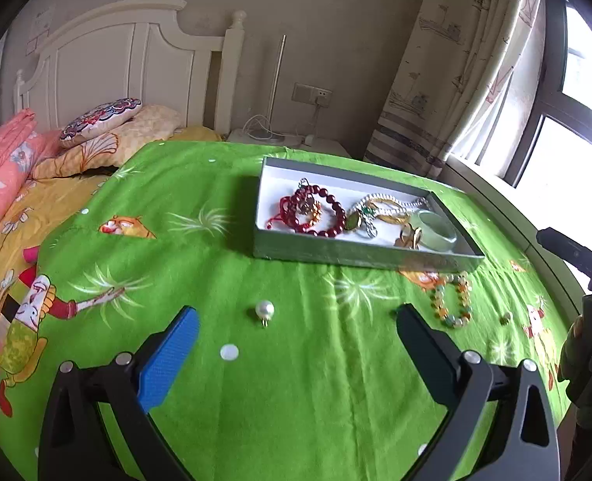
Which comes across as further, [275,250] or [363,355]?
[275,250]

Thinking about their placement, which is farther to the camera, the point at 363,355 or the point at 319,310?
the point at 319,310

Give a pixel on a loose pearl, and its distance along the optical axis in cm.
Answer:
(265,309), 16.8 cm

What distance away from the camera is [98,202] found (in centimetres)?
22.6

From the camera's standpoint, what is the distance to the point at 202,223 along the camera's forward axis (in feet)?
0.781

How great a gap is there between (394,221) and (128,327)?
1.059ft

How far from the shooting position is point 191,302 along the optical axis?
16.8cm

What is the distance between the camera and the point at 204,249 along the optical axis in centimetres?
21.1

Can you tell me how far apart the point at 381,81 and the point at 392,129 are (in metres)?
0.366

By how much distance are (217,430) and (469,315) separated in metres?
0.261

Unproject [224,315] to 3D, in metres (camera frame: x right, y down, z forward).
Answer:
(-0.053, 0.055, 0.168)

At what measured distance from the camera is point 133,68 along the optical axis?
68.6 centimetres

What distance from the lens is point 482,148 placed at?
2.130 feet

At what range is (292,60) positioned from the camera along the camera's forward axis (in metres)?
0.843

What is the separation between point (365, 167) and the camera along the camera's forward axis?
1.530 feet

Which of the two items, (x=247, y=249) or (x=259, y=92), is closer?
(x=247, y=249)

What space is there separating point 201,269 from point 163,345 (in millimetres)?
125

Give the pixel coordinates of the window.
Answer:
(579, 85)

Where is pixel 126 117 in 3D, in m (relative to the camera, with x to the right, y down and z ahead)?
(-0.631, -0.456, 0.644)
